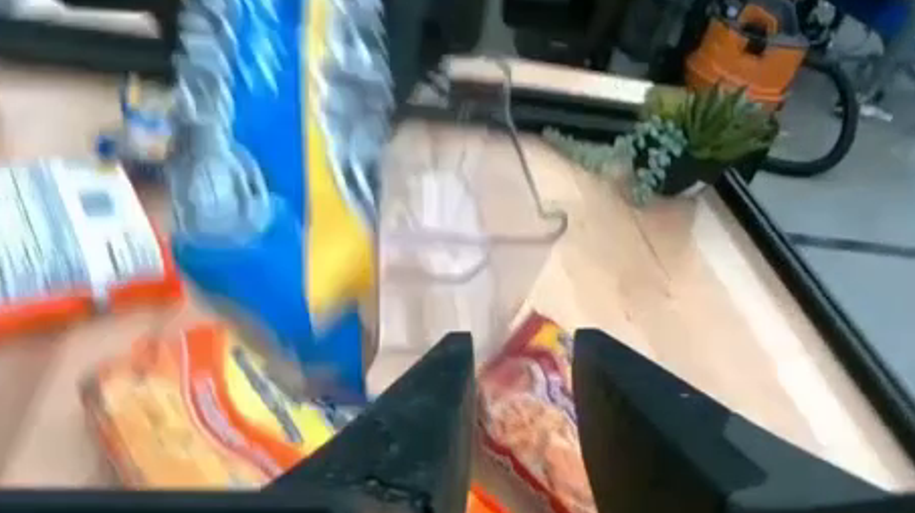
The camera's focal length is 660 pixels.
**Question:** Say how far the tool tip is from the packet @ 283,142. Round it.
**Answer:** 0.05 m

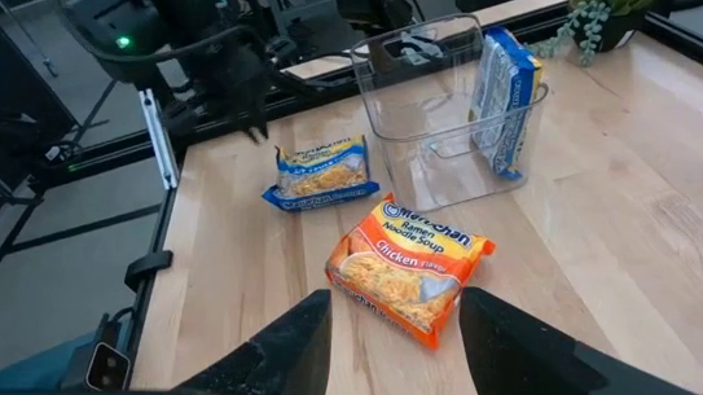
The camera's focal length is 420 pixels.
**Question:** Say how far the tool tip is from the orange packet @ 409,262. Round it.
**Answer:** 0.27 m

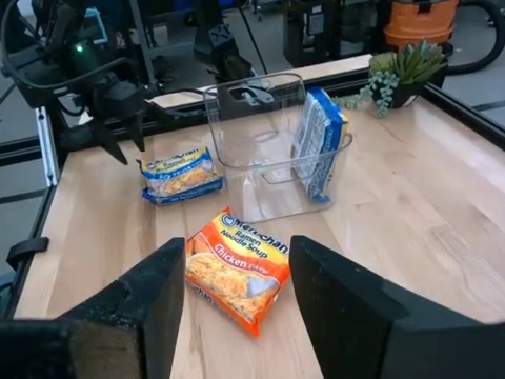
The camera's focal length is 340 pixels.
**Question:** Say how far the tool tip is from the orange packet @ 239,267. Round it.
**Answer:** 0.29 m

